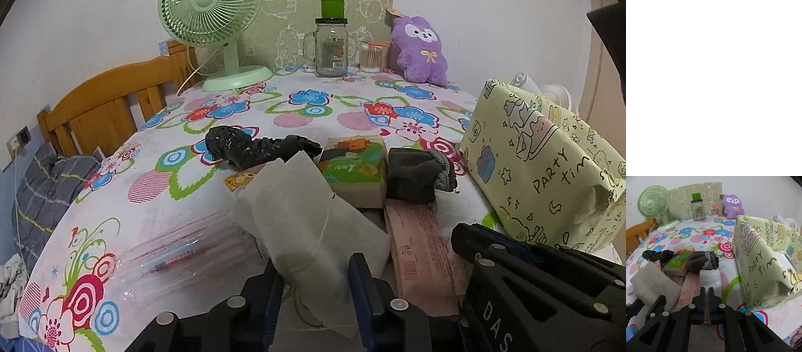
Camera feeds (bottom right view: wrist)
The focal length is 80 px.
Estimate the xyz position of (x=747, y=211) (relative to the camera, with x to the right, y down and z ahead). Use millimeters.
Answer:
(285, -430, 551)

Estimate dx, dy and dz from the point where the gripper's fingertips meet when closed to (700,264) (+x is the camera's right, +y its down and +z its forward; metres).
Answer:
(-0.013, -0.042, 0.020)

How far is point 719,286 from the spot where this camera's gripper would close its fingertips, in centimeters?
2.1

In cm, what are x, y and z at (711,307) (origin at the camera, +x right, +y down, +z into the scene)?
(-0.2, 4.4, 7.7)

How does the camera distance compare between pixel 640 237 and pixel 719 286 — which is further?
pixel 640 237

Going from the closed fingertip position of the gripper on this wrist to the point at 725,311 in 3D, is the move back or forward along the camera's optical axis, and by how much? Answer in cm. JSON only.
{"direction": "back", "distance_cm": 5.8}

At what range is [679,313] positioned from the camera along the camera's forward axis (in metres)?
0.062

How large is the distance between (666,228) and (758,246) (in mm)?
534

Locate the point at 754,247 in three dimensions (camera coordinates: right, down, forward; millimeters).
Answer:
(45, -19, 85)

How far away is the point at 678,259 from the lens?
168 millimetres

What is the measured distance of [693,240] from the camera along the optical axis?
10.97 inches

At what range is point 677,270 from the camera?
151 mm

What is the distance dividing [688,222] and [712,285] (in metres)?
0.490

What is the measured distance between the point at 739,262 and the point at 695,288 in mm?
92

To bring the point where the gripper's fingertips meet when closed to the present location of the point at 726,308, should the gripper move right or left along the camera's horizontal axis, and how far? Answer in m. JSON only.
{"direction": "right", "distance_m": 0.024}

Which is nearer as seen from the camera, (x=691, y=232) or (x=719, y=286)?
(x=719, y=286)

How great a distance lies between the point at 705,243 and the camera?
0.255m

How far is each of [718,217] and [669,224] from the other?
1.037 feet

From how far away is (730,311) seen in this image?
69mm

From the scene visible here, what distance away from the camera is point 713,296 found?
0.094 meters

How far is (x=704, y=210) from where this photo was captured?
53.7 centimetres

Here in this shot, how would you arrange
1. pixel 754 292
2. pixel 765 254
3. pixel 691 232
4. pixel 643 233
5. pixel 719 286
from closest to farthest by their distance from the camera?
1. pixel 765 254
2. pixel 754 292
3. pixel 719 286
4. pixel 691 232
5. pixel 643 233

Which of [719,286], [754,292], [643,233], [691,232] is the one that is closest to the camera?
[754,292]

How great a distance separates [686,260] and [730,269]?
0.314ft

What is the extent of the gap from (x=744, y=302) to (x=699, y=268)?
0.321 feet

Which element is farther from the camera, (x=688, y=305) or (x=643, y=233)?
(x=643, y=233)

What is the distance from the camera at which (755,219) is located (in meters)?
0.144
